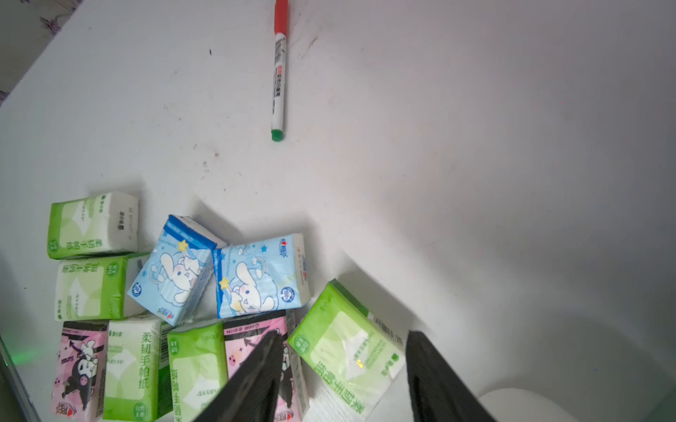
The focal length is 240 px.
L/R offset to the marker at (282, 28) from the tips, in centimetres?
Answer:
5.6 cm left
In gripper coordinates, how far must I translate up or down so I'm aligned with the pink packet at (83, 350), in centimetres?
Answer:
10.9 cm down
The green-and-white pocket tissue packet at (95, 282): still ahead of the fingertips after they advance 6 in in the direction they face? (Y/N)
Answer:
N
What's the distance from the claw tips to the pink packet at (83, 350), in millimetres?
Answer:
~260 mm
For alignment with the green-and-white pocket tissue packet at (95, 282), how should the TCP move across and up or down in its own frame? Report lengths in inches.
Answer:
8.7 in left / 2.5 in down
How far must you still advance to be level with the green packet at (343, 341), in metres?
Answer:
~0.046 m
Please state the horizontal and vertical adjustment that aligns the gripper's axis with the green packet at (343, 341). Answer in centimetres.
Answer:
0.3 cm right / 6.2 cm down
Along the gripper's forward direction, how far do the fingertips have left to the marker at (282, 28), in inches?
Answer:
~8.6 in
